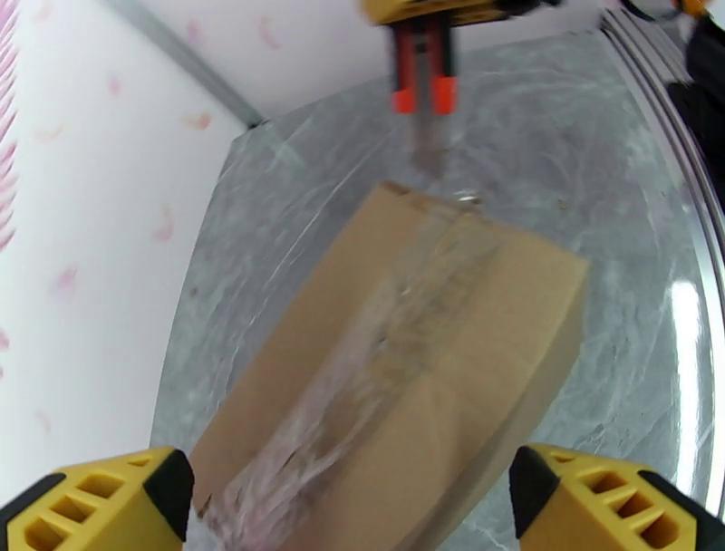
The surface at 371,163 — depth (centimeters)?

Approximately 47.5 centimeters.

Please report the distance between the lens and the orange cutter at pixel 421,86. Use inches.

It's roughly 6.5 inches from the lens.

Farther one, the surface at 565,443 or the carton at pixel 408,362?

The surface at 565,443 is the farther one.

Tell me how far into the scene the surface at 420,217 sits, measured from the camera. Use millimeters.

190 millimeters.

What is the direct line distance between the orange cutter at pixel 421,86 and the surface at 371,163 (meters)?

Estimated: 0.314 meters.

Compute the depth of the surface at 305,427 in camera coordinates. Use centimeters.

Around 17.9 centimeters.

